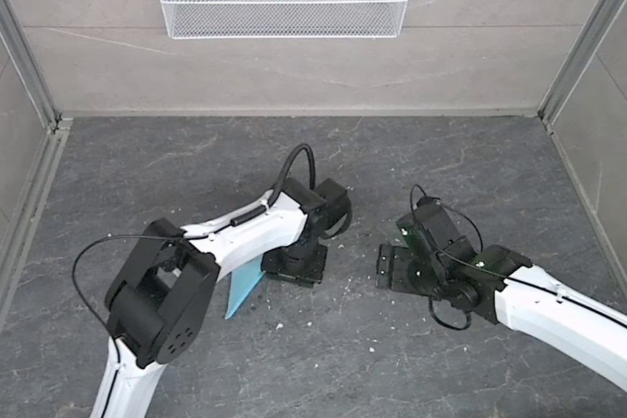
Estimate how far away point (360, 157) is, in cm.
115.5
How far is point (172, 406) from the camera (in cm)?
82.3
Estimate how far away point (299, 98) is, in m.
1.25
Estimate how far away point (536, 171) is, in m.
1.14
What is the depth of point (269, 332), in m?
0.90
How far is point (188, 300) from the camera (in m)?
0.52
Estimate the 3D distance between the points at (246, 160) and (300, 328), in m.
0.39
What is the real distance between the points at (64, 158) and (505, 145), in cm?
98.9
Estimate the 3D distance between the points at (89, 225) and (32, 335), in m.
0.23
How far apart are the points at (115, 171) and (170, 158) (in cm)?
12.1
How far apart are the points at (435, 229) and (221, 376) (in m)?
0.44
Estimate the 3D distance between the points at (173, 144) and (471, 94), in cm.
71.0
